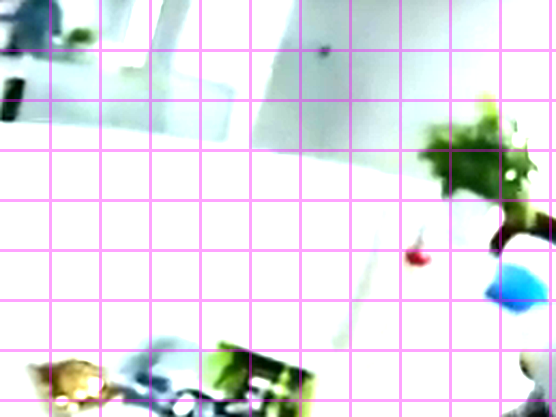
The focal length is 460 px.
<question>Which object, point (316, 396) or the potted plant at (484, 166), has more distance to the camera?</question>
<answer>the potted plant at (484, 166)</answer>
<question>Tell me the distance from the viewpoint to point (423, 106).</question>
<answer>about 2784 mm</answer>
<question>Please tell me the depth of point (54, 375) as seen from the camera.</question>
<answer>about 298 mm</answer>
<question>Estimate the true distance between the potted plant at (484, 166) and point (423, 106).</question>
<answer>about 1880 mm</answer>
